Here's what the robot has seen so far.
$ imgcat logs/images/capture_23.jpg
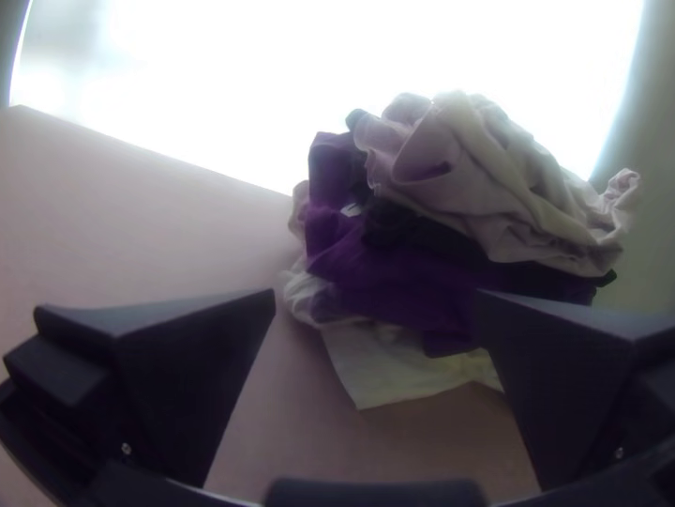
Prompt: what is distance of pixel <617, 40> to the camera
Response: Around 43.0 cm

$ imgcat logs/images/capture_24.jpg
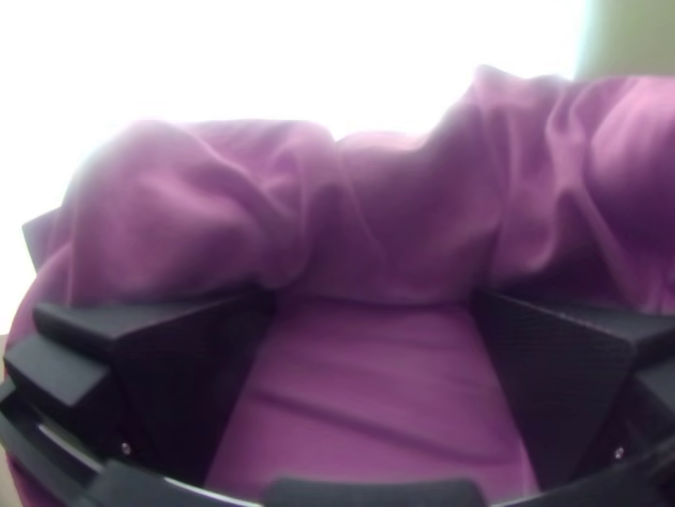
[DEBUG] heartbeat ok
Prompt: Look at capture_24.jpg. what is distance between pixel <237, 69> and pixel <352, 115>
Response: Around 16.1 cm

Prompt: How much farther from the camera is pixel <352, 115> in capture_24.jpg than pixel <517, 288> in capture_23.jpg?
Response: 15.5 cm

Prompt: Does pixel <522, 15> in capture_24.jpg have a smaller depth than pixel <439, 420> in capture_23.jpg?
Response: No

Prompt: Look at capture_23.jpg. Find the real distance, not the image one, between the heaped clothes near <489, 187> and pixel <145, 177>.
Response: Around 47.4 cm

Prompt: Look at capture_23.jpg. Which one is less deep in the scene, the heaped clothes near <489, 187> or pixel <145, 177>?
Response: The heaped clothes near <489, 187>

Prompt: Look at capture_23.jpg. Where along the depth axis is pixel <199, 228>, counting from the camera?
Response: Around 37.4 cm

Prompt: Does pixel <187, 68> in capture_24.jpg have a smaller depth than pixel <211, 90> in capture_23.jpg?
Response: Yes

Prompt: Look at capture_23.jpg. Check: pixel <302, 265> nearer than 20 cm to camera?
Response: No

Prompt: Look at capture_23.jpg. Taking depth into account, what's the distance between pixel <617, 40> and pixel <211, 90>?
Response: Around 99.8 cm

